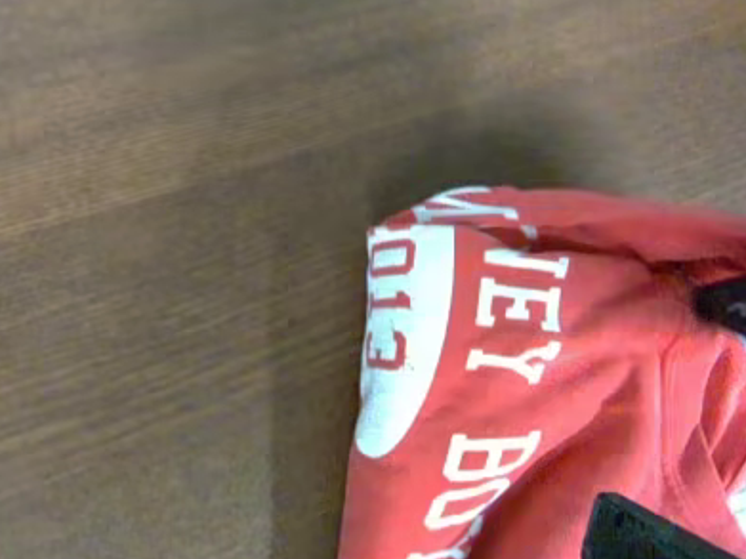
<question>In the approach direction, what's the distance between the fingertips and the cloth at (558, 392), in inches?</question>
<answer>For the fingertips to be even with the cloth, the arm must advance 6.0in.</answer>
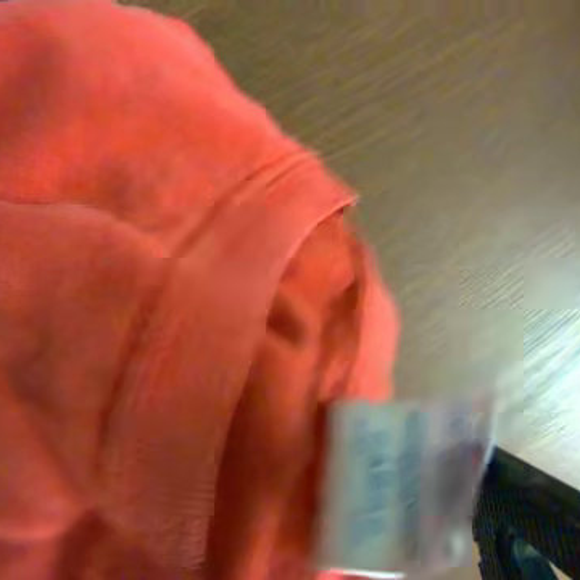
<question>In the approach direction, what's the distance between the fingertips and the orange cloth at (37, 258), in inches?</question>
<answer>For the fingertips to be even with the orange cloth, the arm must advance 3.1in.</answer>
